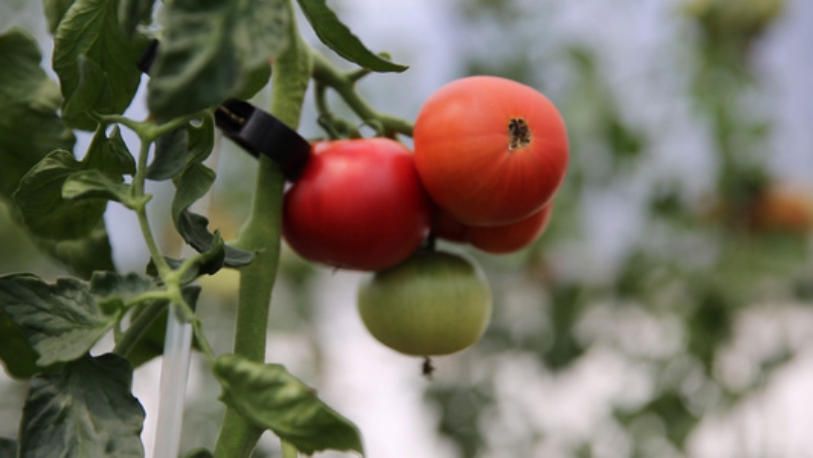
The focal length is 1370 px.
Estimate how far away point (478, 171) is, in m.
0.594
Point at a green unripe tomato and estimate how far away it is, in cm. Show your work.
Location: (427, 304)
Endpoints: (359, 309), (490, 301)
Apparent size = √((490 − 359)² + (309 − 301)²) = 131 px
True size ≈ 6.2 cm
Depth = focal length × true size / apparent size = 1370 × 6.2 / 131 = 64.8 cm
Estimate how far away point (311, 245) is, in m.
0.619
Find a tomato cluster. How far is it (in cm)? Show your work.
Location: (435, 196)
Endpoints: (359, 293), (548, 101)
Apparent size = √((548 − 359)² + (293 − 101)²) = 269 px
True size ≈ 12.1 cm
Depth = focal length × true size / apparent size = 1370 × 12.1 / 269 = 61.6 cm
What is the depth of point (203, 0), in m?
0.421
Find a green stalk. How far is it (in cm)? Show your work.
Location: (356, 98)
Endpoints: (313, 60), (411, 135)
Apparent size = √((411 − 313)² + (135 − 60)²) = 123 px
True size ≈ 5.7 cm
Depth = focal length × true size / apparent size = 1370 × 5.7 / 123 = 63.5 cm
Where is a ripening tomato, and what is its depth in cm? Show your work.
Location: (490, 150)
Endpoints: (418, 116), (560, 182)
Apparent size = √((560 − 418)² + (182 − 116)²) = 157 px
True size ≈ 6.8 cm
Depth = focal length × true size / apparent size = 1370 × 6.8 / 157 = 59.3 cm
